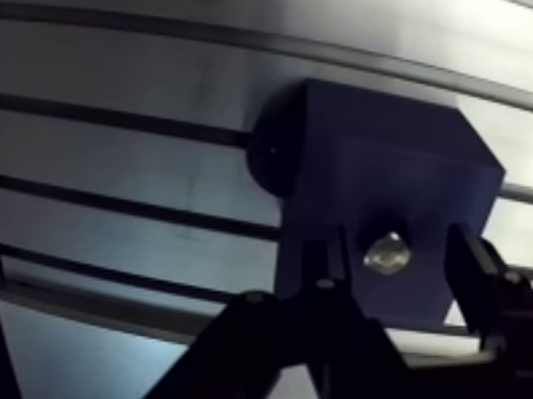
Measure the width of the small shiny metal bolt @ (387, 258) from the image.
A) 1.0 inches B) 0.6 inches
B
